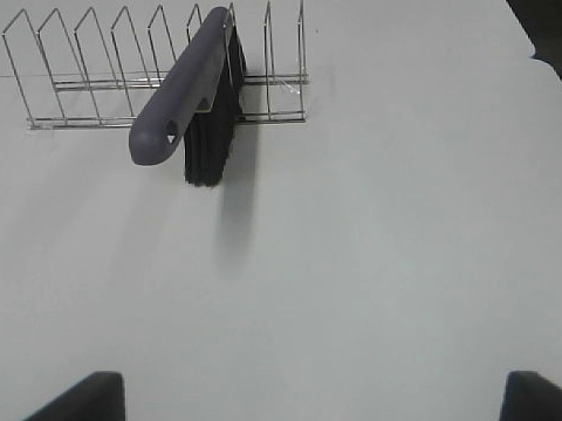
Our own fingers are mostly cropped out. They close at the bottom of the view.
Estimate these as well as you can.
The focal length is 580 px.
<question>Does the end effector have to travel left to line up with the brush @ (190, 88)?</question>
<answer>yep</answer>
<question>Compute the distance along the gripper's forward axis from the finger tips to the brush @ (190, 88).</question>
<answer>14.0 inches</answer>
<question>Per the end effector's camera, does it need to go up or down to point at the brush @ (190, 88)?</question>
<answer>up</answer>
